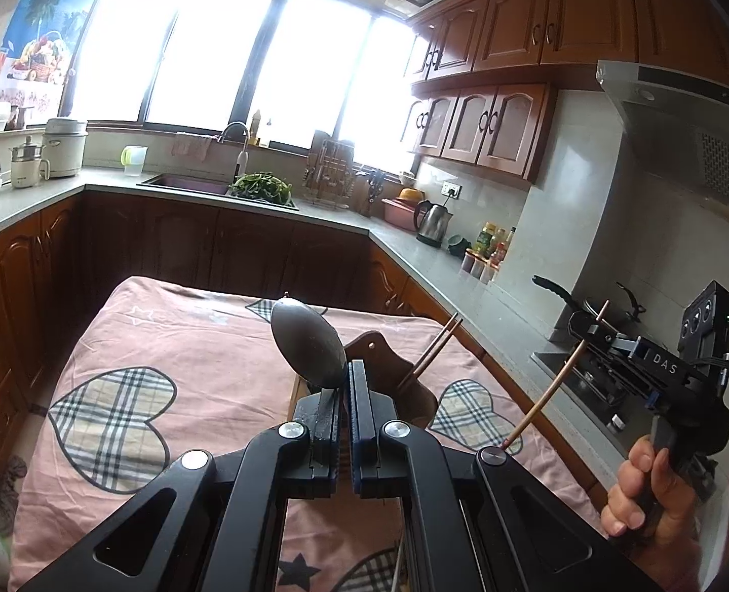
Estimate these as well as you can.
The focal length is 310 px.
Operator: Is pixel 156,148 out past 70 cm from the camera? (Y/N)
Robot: Y.
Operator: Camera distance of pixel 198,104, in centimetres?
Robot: The depth of pixel 198,104 is 153 cm.
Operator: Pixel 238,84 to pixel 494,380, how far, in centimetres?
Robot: Going straight from pixel 238,84 to pixel 494,380 covers 211 cm.
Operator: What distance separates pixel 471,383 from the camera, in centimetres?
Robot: The depth of pixel 471,383 is 62 cm.
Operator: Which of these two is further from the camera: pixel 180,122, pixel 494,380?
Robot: Of pixel 180,122 and pixel 494,380, the one farther from the camera is pixel 180,122.
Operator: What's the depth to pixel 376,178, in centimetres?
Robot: From the viewpoint of this photo, pixel 376,178 is 179 cm away.
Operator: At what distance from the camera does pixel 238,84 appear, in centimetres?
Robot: The camera is separated from pixel 238,84 by 157 cm.
